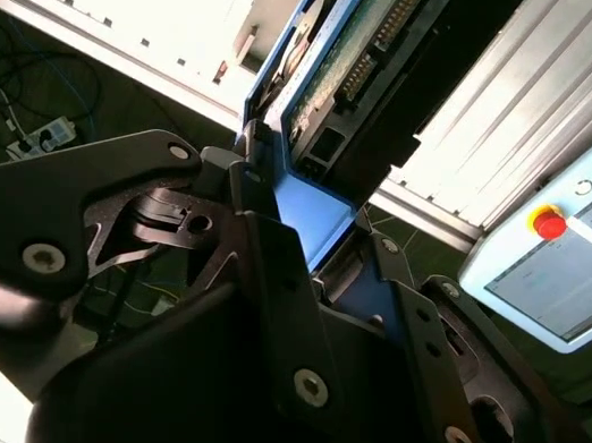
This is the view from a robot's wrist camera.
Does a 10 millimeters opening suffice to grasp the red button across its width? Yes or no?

No.

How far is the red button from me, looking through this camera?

I'd estimate 470 millimeters.

